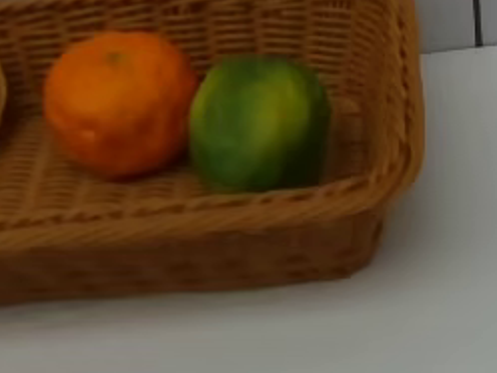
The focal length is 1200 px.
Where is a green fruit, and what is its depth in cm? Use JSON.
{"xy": [261, 107], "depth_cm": 53.9}
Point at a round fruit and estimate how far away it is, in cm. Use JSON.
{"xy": [119, 91], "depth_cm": 56.9}
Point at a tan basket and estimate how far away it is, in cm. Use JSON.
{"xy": [7, 223], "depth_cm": 50.3}
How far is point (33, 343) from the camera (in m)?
0.549
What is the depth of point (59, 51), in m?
0.634
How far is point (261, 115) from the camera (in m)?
0.537
